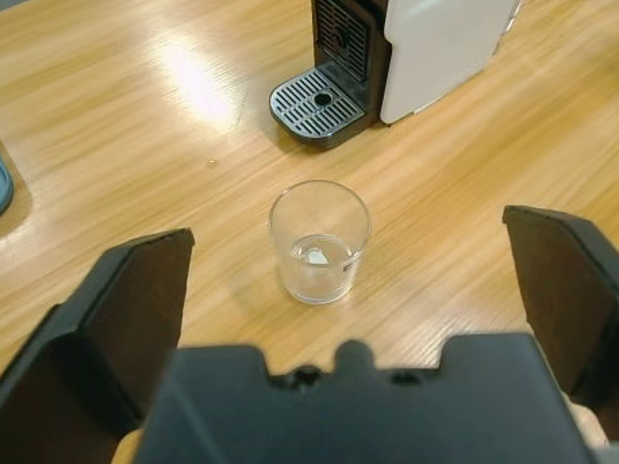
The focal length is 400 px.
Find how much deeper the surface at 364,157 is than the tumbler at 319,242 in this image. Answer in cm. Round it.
~6 centimetres
